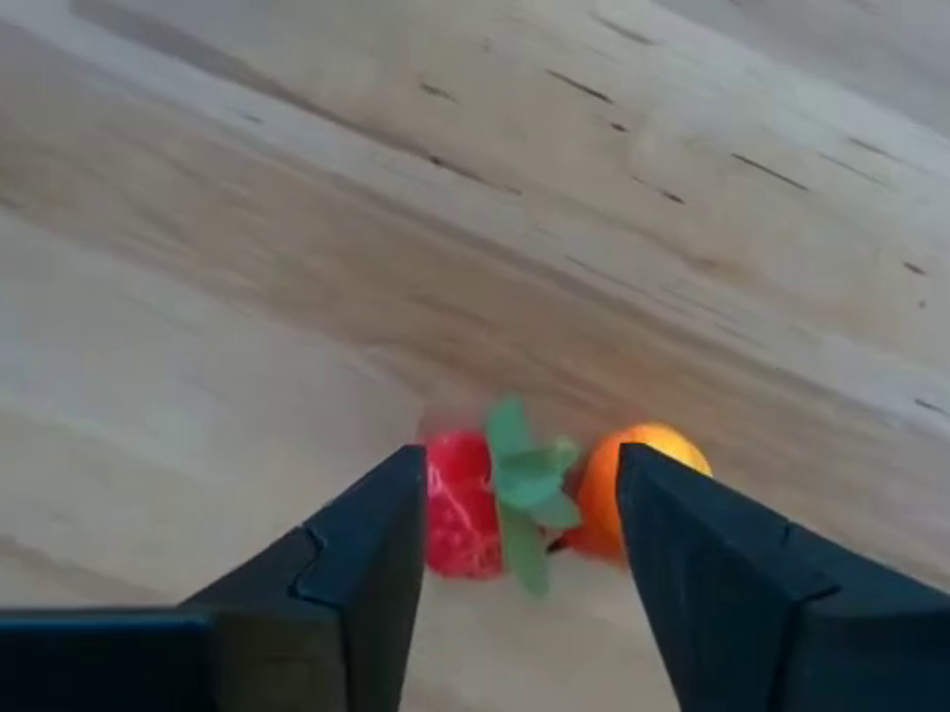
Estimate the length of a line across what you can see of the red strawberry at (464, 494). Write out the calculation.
Real size ≈ 3.1 cm
Edge pixels: (464, 432), (464, 578)
Apparent size = 578 - 432 = 146 px
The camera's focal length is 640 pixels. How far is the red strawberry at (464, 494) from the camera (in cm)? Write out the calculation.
Distance from the camera = focal length · real size / apparent size = 640 · 3.1 / 146 = 13.6 cm
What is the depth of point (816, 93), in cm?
13.3
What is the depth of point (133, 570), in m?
0.158
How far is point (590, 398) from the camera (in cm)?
14.8
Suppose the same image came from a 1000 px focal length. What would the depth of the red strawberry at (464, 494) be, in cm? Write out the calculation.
Distance from the camera = focal length · real size / apparent size = 1000 · 3.1 / 146 = 21.2 cm
